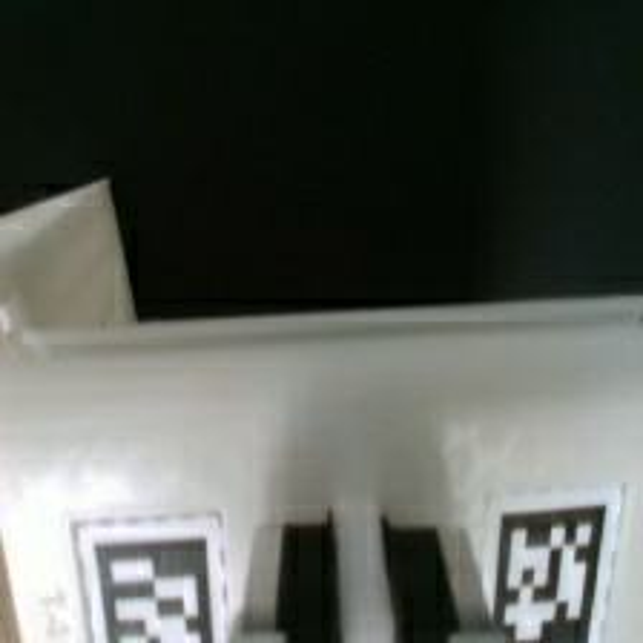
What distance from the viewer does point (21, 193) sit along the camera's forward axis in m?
0.13

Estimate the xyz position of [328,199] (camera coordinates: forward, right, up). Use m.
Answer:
(0.133, 0.001, 0.019)

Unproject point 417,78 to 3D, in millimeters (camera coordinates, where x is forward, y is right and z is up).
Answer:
(128, 26, 38)

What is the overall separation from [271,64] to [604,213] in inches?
4.02

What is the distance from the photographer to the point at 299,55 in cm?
12.5

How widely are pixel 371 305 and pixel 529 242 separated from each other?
0.05m

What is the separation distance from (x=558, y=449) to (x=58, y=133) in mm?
130

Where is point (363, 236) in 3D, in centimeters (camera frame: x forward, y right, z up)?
(13.5, 1.1, 1.3)

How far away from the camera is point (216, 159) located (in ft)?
0.42

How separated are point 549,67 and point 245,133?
0.09m

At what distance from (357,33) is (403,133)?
0.067 feet

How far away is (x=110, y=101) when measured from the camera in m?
0.12

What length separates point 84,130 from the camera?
126mm

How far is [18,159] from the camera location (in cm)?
12.6

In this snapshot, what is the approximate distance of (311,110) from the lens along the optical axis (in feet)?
0.42

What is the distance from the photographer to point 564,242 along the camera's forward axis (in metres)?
0.14

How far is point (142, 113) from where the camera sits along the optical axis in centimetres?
12.6

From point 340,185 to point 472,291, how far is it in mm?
45
